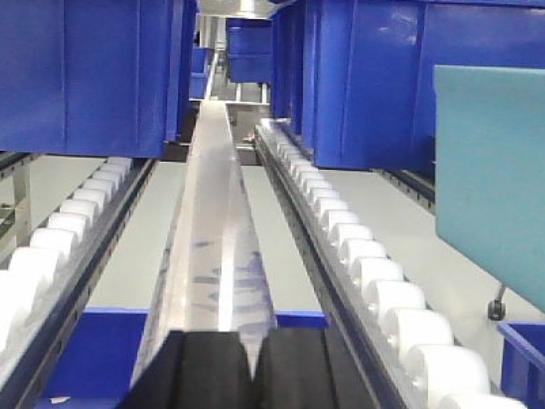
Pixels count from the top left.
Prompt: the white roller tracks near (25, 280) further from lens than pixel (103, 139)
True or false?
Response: false

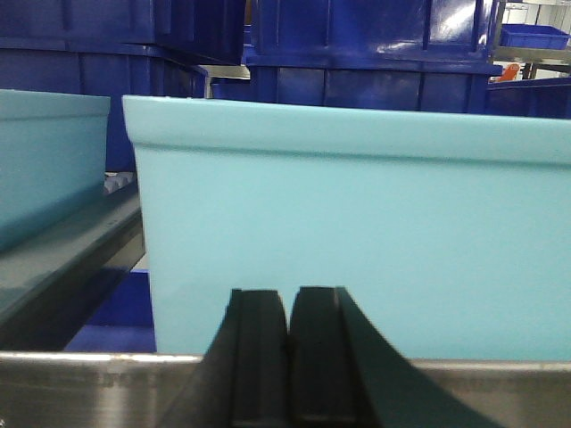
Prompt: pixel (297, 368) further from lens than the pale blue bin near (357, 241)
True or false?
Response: false

